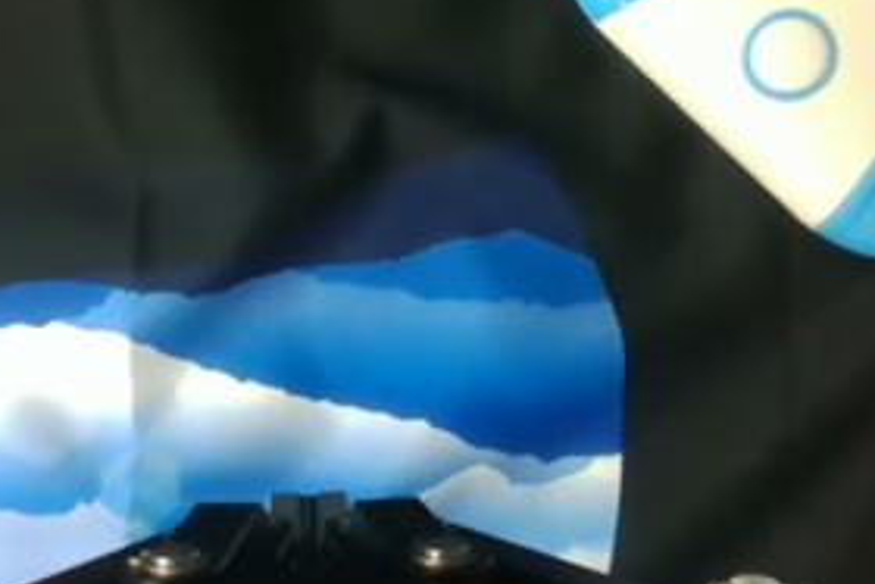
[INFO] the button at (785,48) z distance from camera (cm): 40.9
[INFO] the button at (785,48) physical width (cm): 2.5
